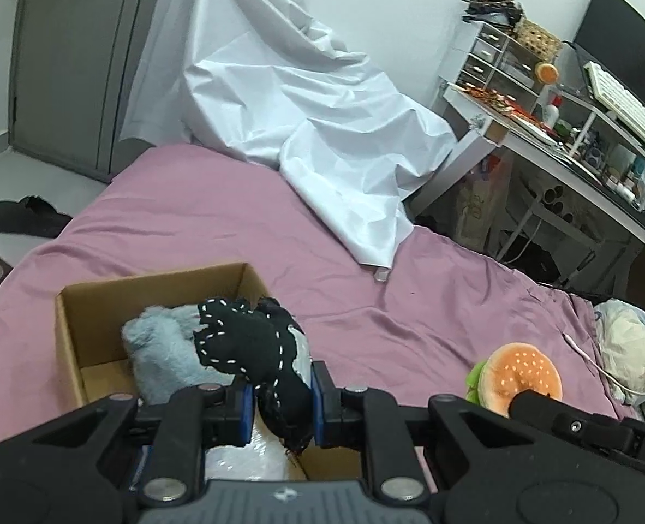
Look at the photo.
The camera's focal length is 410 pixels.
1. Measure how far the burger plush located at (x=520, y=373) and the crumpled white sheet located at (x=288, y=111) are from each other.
Roughly 661 mm.
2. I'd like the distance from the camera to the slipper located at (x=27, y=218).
Roughly 898 mm.
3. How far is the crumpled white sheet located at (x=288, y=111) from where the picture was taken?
Roughly 729 mm.
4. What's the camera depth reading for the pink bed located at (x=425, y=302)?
Roughly 527 mm.
